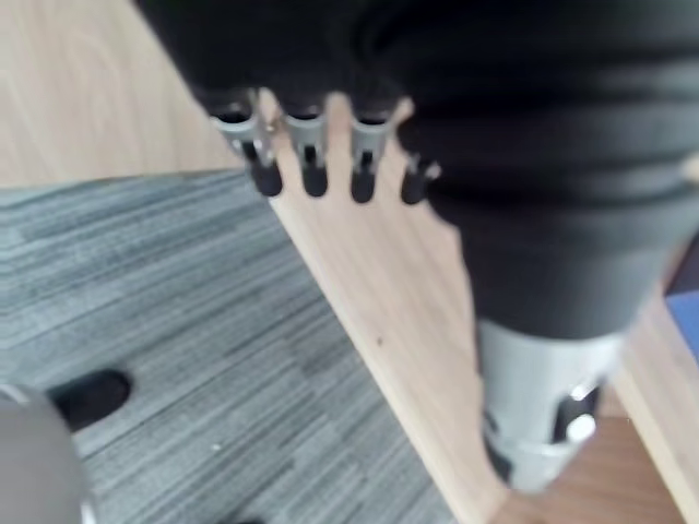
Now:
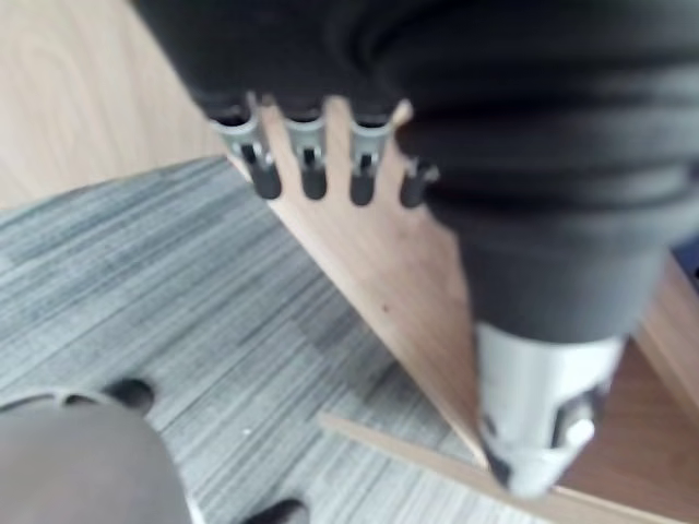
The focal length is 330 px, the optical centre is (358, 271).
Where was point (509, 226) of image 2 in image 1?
on the gripper
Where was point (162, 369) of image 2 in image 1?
[144, 367]
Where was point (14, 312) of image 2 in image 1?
[14, 286]
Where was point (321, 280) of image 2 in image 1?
[320, 303]
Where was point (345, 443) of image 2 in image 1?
[316, 479]
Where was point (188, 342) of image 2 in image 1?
[176, 344]
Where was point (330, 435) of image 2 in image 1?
[302, 467]
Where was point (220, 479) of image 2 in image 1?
[178, 494]
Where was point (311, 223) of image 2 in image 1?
[319, 245]
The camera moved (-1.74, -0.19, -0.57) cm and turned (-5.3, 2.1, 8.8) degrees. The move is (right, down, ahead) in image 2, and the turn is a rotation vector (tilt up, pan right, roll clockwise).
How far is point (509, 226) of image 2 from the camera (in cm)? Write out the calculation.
Match in image 1: it moves with the camera, so can't triangulate
Depth by eye ≈ 4.5 cm
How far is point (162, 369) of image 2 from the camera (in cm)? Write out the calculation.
Match in image 1: (144, 367)
Lens distortion: small
Corrected for the turn = (144, 367) rotated by (5.3, -2.1, -8.8) degrees = (148, 369)
Parallax in x = 148 − 162 = -14 px
Pixels from centre = 148 − 358 = -210 px
Depth = (focal length × move right − pixels from centre × move ahead) / parallax = (330 × (-1.74) − (-210) × (-0.57)) / (-14) = (-574.2 − 119.7) / (-14) = -693.9 / (-14) = 49.6 cm
